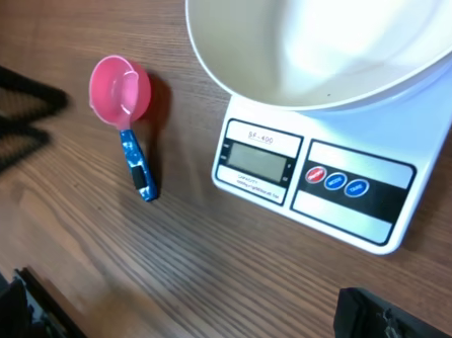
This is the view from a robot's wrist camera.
From the wrist camera view, is the blue handle on the gripper's left side? Return a boolean.

true

From the wrist camera view, is the white scale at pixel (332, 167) on the gripper's left side? Return a boolean.

false

From the wrist camera view, is the pink scoop on the gripper's left side? Return a boolean.

true

What advance is still needed to bring the fingertips level with the white scale? Answer in centimeters.

14.0 cm or so.

How much approach distance remains between the fingertips and the blue handle? Answer in centimeters.

About 25.5 cm.

How far in the gripper's pointing direction does the pink scoop lie beyond the fingertips? Answer in centimeters.

Around 32.2 cm forward.

